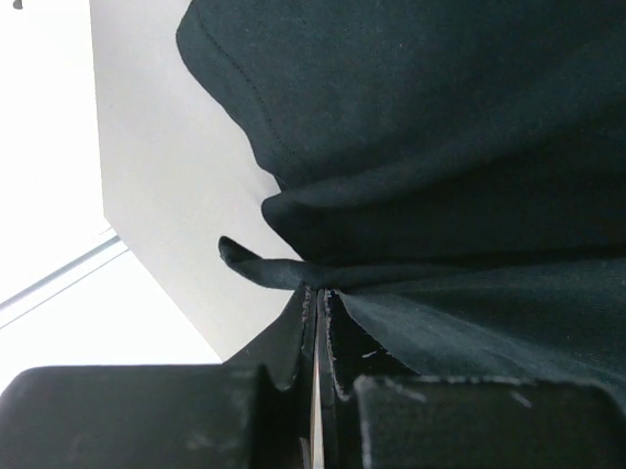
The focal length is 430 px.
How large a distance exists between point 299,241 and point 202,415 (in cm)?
15.5

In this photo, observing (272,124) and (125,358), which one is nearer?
(272,124)

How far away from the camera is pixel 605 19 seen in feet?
0.295

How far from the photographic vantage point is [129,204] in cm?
39.9

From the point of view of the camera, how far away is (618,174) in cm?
10.4

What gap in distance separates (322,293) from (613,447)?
4.01 inches

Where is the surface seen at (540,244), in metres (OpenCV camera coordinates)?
(0.067, 0.003, 0.125)

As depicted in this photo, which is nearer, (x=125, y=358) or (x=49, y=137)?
(x=49, y=137)

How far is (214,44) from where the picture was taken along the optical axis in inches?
6.46

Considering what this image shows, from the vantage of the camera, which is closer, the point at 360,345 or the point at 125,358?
the point at 360,345

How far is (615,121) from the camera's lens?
9.8 cm

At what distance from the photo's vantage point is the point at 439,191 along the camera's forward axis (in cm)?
13.6

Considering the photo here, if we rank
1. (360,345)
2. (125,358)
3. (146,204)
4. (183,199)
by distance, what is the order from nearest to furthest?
1. (360,345)
2. (183,199)
3. (146,204)
4. (125,358)

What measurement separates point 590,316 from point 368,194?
0.248 ft

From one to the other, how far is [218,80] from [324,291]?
0.099m

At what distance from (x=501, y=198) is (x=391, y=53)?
53 millimetres

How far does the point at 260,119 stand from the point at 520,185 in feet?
0.324

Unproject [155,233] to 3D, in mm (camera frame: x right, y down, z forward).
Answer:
(-144, -1, 391)

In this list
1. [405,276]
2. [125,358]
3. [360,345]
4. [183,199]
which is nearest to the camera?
[360,345]

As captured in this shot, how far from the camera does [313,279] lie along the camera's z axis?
0.148 m

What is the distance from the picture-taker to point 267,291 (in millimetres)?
289

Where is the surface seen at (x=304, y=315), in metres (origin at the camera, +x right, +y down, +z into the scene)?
(-0.002, 0.021, 0.109)

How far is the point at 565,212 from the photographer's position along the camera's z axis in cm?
11.6
